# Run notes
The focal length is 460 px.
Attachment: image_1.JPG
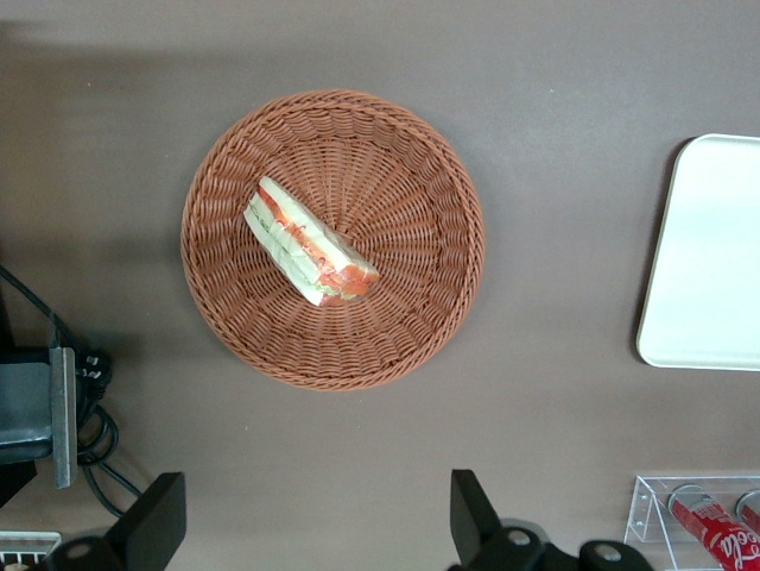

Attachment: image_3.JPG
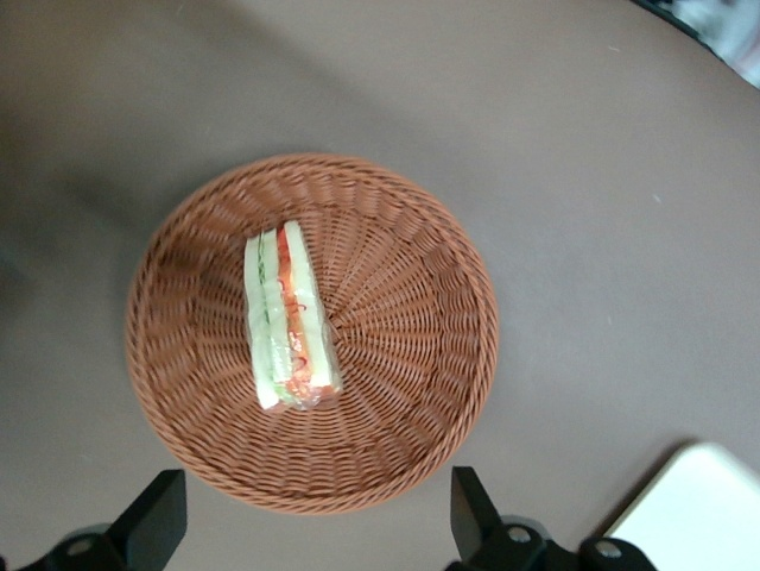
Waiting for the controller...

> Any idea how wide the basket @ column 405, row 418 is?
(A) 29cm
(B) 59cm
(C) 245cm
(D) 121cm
(A)
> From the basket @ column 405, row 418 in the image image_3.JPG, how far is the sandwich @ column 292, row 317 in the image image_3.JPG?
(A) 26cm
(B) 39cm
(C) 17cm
(C)
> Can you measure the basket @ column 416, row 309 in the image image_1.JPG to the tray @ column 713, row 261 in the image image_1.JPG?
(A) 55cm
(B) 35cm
(B)
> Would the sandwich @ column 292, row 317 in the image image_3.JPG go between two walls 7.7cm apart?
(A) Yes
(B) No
(A)
